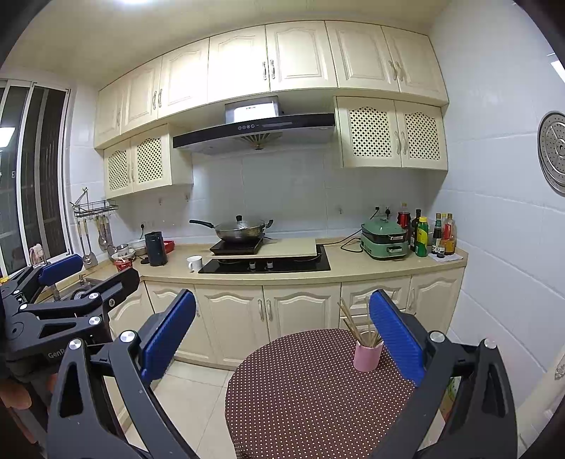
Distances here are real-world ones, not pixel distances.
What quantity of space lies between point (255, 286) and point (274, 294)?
10.8 centimetres

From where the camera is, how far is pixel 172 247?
1.66 m

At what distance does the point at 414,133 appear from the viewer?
3.443 feet

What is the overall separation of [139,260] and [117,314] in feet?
2.01

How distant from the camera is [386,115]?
3.439ft

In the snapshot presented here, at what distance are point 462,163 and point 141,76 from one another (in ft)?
7.12

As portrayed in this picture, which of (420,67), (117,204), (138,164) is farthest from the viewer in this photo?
(117,204)

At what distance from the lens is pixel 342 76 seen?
0.93 metres

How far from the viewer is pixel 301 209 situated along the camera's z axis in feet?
5.07

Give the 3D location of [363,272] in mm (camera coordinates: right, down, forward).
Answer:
(412, 212, 1023)

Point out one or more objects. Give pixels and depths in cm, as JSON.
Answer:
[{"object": "brown dotted cloth", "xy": [311, 385], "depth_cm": 49.6}, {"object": "pink cup", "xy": [367, 357], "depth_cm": 49.8}]

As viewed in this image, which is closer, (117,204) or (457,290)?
(457,290)

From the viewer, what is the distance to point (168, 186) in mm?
1332

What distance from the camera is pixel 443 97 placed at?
33.86 inches

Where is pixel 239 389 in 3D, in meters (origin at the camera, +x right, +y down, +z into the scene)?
(-0.120, 0.451, 0.489)

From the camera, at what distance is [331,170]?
4.786 feet

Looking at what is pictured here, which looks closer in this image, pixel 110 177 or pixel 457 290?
pixel 457 290

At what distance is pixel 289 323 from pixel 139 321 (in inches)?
36.96
